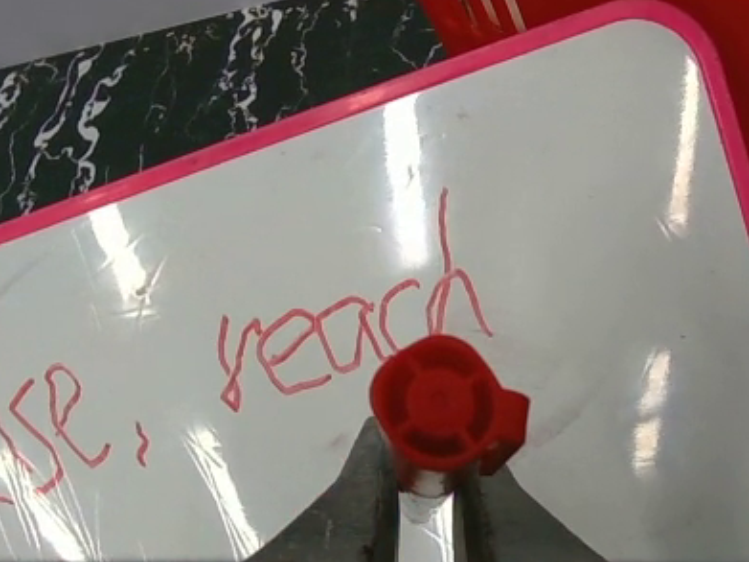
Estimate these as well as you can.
how far away is the red-capped marker from the camera in this shot The red-capped marker appears at a camera distance of 84 mm.
Jaw opening for the red-capped marker? The true width of the red-capped marker is 14 mm.
how far away is the whiteboard from the camera in this shot From where the picture was taken, the whiteboard is about 246 mm away.
